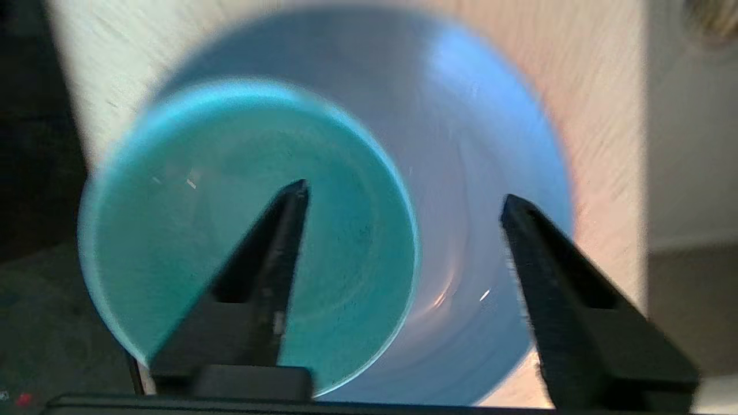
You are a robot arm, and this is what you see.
<question>Find the real distance, not the image one, between the blue plate at x=473, y=144 and the small teal bowl at x=191, y=231. Roughly is fine.</question>
<answer>6 in</answer>
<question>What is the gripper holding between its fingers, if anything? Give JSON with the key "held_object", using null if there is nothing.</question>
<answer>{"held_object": null}</answer>
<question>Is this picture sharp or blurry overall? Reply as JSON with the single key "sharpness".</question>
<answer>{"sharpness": "blurry"}</answer>
<question>How far away from the viewer does the small teal bowl at x=191, y=231 sit? Roughly is fine.</question>
<answer>7 in</answer>
<question>the blue plate at x=473, y=144 further than 4 in from cam
(yes/no)</question>
<answer>yes</answer>
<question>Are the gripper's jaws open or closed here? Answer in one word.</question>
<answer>Open</answer>
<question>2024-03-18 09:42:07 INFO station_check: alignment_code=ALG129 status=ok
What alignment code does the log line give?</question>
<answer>ALG129</answer>
<question>Find the distance between the spot at x=326, y=262 and the camera. Roughly is fine.</question>
<answer>7 in</answer>
